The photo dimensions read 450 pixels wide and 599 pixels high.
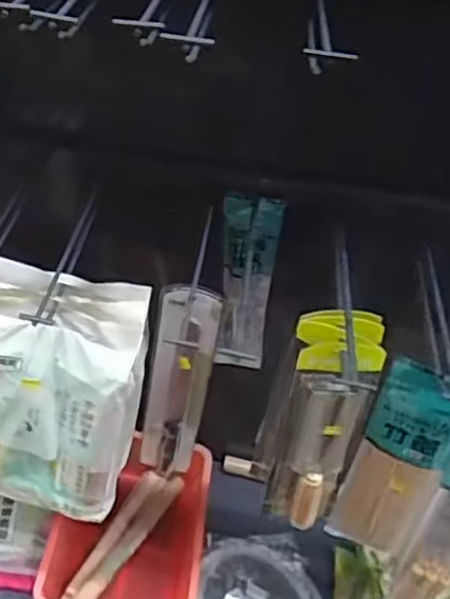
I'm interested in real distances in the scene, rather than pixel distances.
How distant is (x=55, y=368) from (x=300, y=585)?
30.41 inches

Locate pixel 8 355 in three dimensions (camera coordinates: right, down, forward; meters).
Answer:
(-0.263, 0.065, 0.827)

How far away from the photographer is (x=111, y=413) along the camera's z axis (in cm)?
86.4

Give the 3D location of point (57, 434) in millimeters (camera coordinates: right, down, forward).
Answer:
(-218, 167, 905)

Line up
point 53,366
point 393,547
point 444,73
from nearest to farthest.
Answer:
point 53,366 < point 444,73 < point 393,547

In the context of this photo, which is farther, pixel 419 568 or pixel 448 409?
pixel 419 568

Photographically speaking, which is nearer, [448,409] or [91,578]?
[448,409]

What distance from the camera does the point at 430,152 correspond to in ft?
3.548

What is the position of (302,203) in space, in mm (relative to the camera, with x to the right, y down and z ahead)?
(111, -143, 1000)

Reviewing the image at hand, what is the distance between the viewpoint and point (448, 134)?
1.048 metres

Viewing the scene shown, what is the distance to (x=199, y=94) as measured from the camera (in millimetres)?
1046

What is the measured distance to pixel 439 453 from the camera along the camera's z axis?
2.930ft

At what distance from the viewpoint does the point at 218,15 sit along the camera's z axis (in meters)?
0.889

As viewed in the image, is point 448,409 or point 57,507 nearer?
point 448,409

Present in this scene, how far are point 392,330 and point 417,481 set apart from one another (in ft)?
1.753

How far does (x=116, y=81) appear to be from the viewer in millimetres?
1050

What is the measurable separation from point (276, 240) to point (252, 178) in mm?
101

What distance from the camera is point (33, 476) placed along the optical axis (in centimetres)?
95.7

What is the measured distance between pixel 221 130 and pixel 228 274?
231 mm

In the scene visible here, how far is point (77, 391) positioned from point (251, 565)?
27.13 inches

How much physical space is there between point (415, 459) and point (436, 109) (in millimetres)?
480

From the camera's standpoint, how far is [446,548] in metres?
1.047

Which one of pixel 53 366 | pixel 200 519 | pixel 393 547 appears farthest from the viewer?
pixel 200 519
